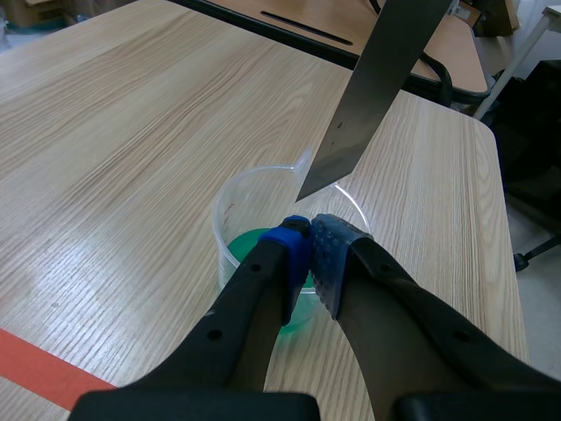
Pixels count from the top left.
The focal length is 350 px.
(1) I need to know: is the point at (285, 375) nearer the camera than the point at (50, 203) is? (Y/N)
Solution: Y
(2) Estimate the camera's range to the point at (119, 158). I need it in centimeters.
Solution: 32.3 cm
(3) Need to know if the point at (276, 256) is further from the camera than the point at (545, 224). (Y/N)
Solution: N
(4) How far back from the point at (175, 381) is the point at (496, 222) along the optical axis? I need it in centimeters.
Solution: 31.3 cm
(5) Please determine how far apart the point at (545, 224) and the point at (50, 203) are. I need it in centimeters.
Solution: 189.0 cm
